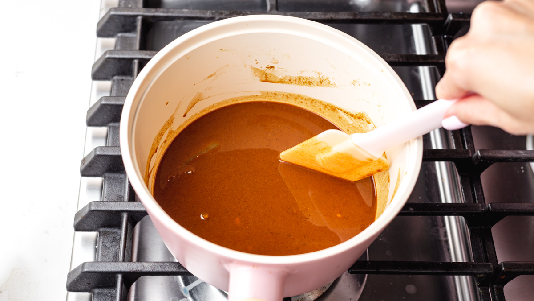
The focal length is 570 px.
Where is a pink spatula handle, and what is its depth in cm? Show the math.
Pixel: (408, 128)
Edges: (357, 145), (456, 100)
Span in pixels = sqrt((456 - 357)**2 + (145 - 100)**2) = 109 px
Actual span ~ 6.3 cm
Depth = focal length * actual span / span in pixels = 570 * 6.3 / 109 = 32.9 cm
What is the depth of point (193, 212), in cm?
38.5
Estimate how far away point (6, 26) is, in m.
0.439
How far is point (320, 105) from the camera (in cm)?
44.3
